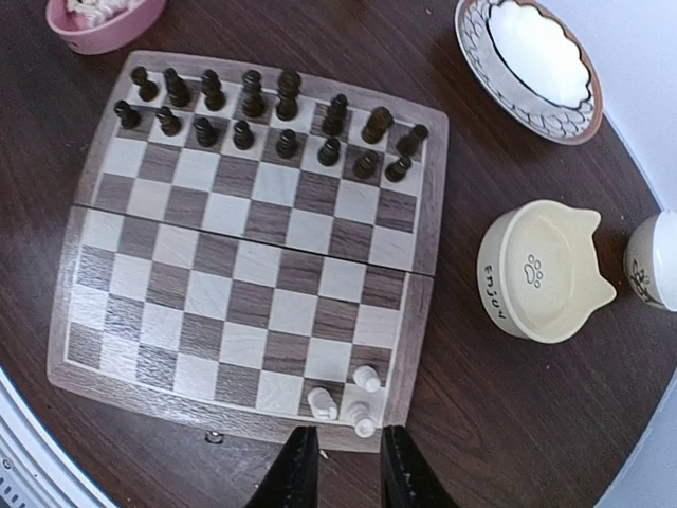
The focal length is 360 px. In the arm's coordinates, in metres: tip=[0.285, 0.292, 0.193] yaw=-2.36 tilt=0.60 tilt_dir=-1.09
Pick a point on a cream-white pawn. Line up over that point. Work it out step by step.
Cream-white pawn: at (323, 406)
Spot straight below the gripper: (306, 362)
Error right in the picture: about 0.009 m
Error up in the picture: about -0.029 m
Picture right, in the arm's axes = (cos(yaw), sin(yaw)) = (cos(-2.36), sin(-2.36)) = (-0.710, -0.704)
Picture up, in the arm's axes = (-sin(yaw), cos(yaw)) = (0.704, -0.710)
Move = error right * picture right + error up * picture up = 0.009 * (-0.710, -0.704) + (-0.029) * (0.704, -0.710) = (-0.027, 0.014) m
Goal = tip + move = (0.285, 0.292) + (-0.027, 0.014) = (0.258, 0.306) m
Length of the move = sqrt((-0.027)^2 + 0.014^2) = 0.030 m
Already lined up (within 0.02 m)? 0.030 >= 0.02, so no
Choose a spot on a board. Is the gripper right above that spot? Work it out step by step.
Board: at (234, 279)
Spot straight below the gripper: (306, 362)
Error right in the picture: about -0.050 m
Error up in the picture: about 0.059 m
Picture right, in the arm's axes = (cos(yaw), sin(yaw)) = (cos(-2.36), sin(-2.36)) = (-0.710, -0.704)
Picture up, in the arm's axes = (-sin(yaw), cos(yaw)) = (0.704, -0.710)
Move = error right * picture right + error up * picture up = -0.050 * (-0.710, -0.704) + 0.059 * (0.704, -0.710) = (0.077, -0.007) m
Goal = tip + move = (0.285, 0.292) + (0.077, -0.007) = (0.362, 0.285) m
Length of the move = sqrt(0.077^2 + (-0.007)^2) = 0.077 m
Lined up (within 0.02 m)? 0.077 >= 0.02, so no
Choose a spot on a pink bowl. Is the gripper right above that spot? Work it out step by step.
Pink bowl: at (125, 26)
Spot straight below the gripper: (306, 362)
Error right in the picture: about -0.175 m
Error up in the picture: about 0.286 m
Picture right, in the arm's axes = (cos(yaw), sin(yaw)) = (cos(-2.36), sin(-2.36)) = (-0.710, -0.704)
Picture up, in the arm's axes = (-sin(yaw), cos(yaw)) = (0.704, -0.710)
Move = error right * picture right + error up * picture up = -0.175 * (-0.710, -0.704) + 0.286 * (0.704, -0.710) = (0.326, -0.080) m
Goal = tip + move = (0.285, 0.292) + (0.326, -0.080) = (0.611, 0.212) m
Length of the move = sqrt(0.326^2 + (-0.080)^2) = 0.336 m
Lined up (within 0.02 m)? 0.336 >= 0.02, so no
